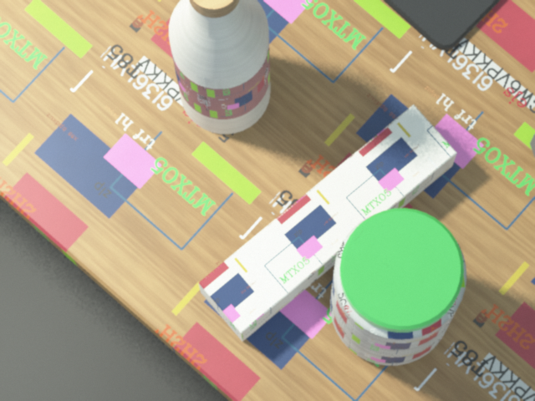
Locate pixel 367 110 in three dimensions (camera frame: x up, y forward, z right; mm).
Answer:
(59, 1387, 66)

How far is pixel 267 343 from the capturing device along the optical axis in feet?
4.447

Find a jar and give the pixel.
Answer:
(396, 286)

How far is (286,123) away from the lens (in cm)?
138.6

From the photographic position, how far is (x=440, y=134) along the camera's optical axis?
4.407 ft

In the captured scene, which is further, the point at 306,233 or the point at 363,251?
the point at 306,233

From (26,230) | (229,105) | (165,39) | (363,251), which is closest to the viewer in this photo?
(363,251)

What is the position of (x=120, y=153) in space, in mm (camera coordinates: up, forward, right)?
(31, 1382, -97)

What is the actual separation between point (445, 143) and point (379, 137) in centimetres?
4.2

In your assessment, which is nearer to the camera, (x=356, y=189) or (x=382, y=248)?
(x=382, y=248)

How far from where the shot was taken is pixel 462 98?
4.554ft

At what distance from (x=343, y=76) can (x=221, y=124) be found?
93 millimetres

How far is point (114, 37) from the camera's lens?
1399 millimetres

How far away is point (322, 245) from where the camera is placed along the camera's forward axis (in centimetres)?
132.8

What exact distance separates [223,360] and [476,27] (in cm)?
28.0

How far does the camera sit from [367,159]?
1.340 meters

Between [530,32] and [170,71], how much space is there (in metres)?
0.241

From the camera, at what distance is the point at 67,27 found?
55.14 inches
